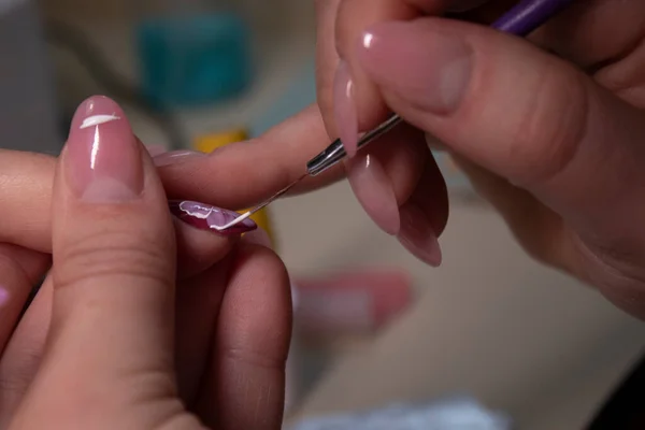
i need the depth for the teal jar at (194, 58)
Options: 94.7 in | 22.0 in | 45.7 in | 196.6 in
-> 22.0 in
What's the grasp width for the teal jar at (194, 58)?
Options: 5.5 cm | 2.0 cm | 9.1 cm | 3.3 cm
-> 5.5 cm
